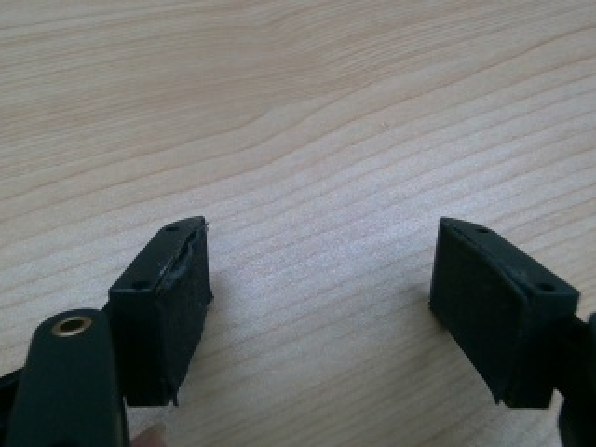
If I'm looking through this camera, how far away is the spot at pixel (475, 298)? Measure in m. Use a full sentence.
The range from the camera to the spot at pixel (475, 298) is 0.078 meters.
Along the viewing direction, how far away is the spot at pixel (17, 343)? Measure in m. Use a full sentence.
The scene depth at the spot at pixel (17, 343) is 0.097 meters.
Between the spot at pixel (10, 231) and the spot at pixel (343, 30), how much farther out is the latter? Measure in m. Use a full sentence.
Compared with the spot at pixel (10, 231), the spot at pixel (343, 30) is farther from the lens by 0.052 meters.
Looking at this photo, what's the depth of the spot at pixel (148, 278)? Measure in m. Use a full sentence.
The spot at pixel (148, 278) has a depth from the camera of 0.067 meters.
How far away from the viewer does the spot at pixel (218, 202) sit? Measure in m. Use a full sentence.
Relative to the camera, the spot at pixel (218, 202) sits at a depth of 0.121 meters.
